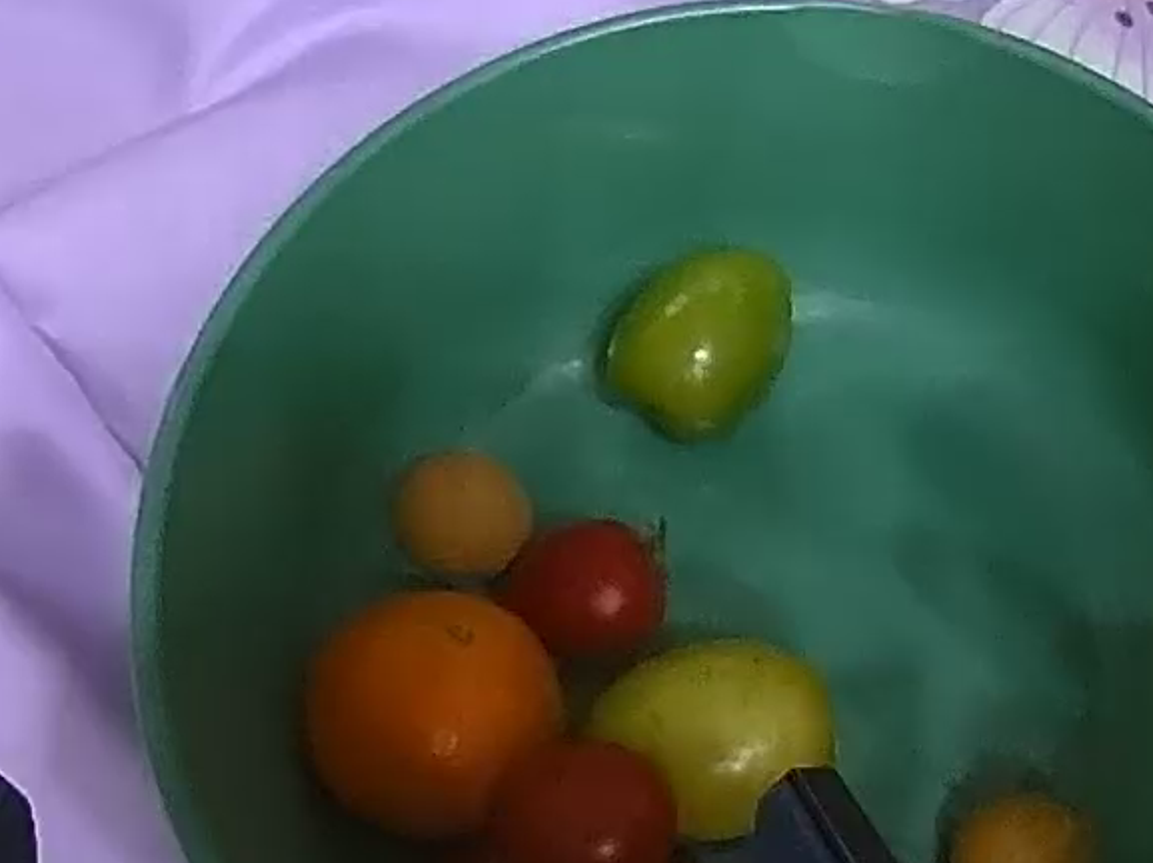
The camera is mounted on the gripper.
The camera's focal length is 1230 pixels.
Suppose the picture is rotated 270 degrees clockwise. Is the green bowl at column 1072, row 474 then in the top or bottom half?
top

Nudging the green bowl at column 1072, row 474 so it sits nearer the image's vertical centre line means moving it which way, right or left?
left

